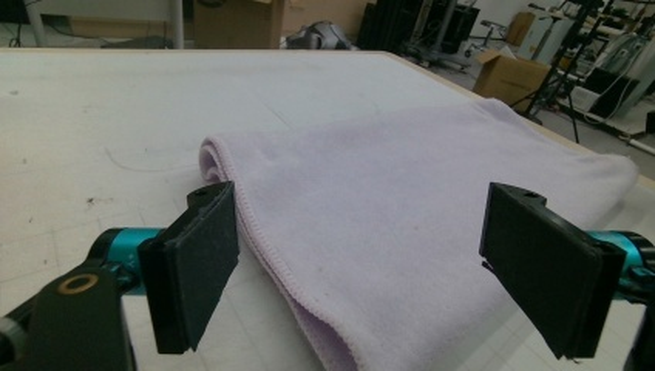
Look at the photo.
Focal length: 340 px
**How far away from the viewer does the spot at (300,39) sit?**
roughly 2485 mm

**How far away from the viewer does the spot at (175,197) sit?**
roughly 205 mm

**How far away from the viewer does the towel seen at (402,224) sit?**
roughly 230 mm

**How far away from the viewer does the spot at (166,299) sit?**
roughly 67 mm

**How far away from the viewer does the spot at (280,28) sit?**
roughly 2246 mm

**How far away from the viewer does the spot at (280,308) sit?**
roughly 161 mm

